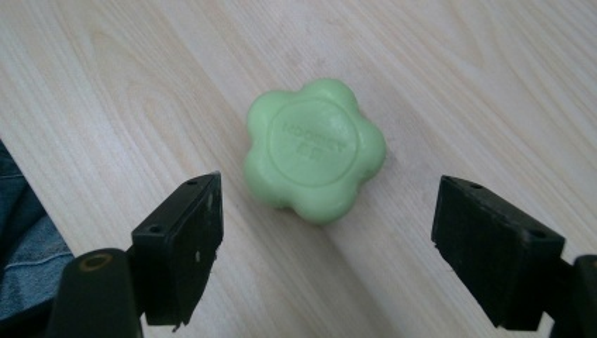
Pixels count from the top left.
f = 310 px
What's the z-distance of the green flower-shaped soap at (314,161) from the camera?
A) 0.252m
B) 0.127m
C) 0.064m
B
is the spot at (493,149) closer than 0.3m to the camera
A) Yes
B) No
A
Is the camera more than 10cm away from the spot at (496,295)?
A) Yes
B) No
B
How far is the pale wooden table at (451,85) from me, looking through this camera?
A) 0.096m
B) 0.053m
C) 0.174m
C
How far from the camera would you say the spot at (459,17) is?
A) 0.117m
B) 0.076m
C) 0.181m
C
